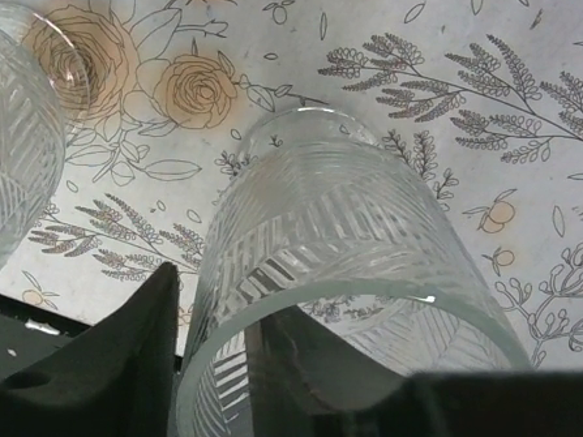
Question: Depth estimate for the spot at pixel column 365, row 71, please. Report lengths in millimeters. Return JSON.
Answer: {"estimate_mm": 192}

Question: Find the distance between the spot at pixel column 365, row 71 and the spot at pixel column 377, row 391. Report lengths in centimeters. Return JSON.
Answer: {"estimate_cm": 14.0}

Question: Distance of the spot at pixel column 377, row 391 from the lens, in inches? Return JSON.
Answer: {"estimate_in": 2.8}

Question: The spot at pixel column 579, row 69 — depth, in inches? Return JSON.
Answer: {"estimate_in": 7.8}

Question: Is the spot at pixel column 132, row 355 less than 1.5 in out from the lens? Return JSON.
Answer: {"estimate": false}

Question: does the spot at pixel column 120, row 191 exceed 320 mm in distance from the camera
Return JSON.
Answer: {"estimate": false}

